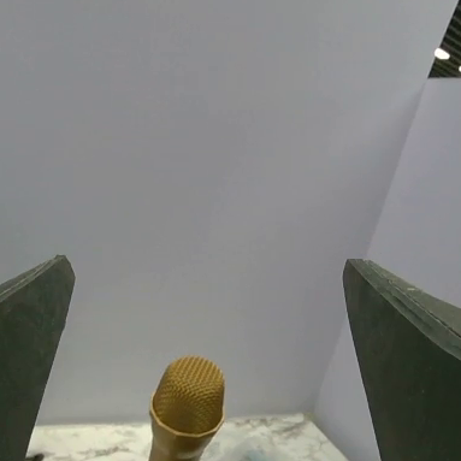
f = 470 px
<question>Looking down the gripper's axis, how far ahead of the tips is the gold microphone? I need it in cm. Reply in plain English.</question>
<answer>Estimated 1.5 cm.</answer>
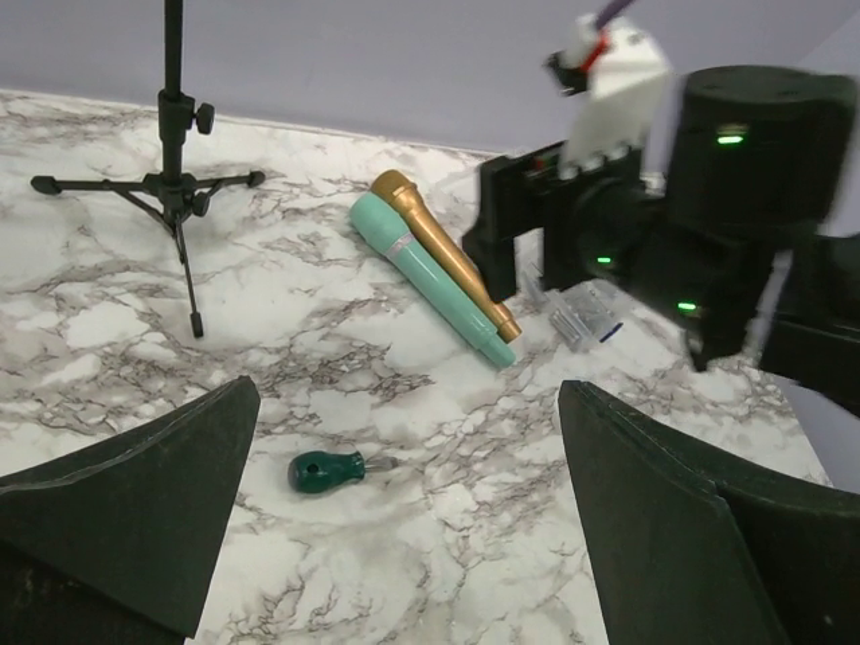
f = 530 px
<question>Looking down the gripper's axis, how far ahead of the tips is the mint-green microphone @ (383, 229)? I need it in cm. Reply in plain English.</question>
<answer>Estimated 35.0 cm.</answer>
